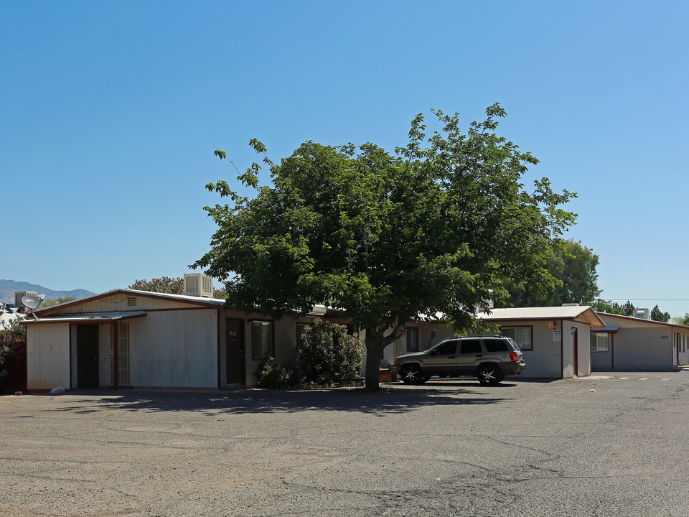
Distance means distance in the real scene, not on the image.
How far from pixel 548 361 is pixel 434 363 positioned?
23.4 ft

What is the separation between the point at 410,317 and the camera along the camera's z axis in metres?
21.1

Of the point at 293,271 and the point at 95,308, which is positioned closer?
the point at 293,271

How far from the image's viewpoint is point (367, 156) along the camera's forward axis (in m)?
22.6

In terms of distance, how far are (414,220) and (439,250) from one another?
1.16 m

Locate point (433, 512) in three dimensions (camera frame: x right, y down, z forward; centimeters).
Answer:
(83, 238, 681)

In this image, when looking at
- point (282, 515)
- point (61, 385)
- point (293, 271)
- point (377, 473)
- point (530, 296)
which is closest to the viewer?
point (282, 515)

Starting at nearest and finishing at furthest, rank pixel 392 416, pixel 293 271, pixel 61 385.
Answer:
pixel 392 416, pixel 293 271, pixel 61 385

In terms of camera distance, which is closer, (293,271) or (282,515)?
(282,515)

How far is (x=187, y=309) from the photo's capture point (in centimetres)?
2327

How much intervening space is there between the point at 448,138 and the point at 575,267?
5309 cm

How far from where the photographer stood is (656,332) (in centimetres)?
4651

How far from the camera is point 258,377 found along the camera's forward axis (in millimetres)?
24144

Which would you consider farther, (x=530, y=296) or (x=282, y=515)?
(x=530, y=296)

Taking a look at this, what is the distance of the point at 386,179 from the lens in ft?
71.4

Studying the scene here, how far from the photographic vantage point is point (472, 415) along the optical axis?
1548 cm

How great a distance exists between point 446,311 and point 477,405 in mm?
4925

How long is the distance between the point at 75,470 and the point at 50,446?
7.11ft

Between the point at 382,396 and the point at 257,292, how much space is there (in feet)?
15.5

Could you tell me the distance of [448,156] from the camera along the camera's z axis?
860 inches

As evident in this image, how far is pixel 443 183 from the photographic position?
21763 millimetres

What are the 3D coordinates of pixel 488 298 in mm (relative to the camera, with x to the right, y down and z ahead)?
(4553, 1259, 22917)

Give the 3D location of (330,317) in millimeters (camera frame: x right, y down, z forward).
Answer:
(-549, 2292, 28407)
